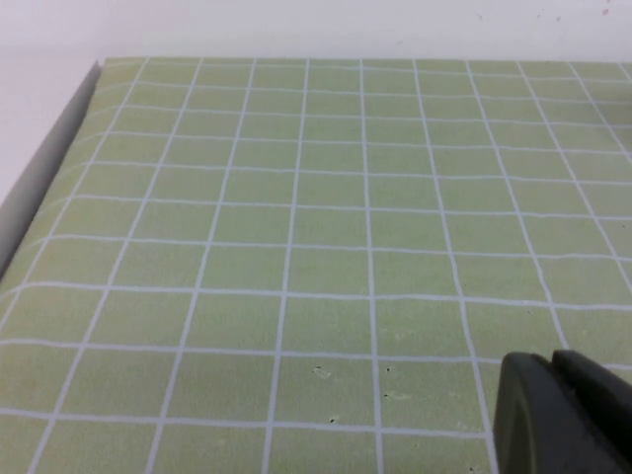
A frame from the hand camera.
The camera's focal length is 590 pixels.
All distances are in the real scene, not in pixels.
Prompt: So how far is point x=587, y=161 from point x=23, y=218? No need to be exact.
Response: 42 cm

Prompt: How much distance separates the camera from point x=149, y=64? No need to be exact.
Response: 58 cm

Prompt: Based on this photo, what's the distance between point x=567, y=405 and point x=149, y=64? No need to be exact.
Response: 56 cm

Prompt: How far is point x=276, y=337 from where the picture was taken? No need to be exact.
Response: 32 cm

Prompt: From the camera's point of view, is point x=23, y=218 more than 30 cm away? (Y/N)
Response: Y

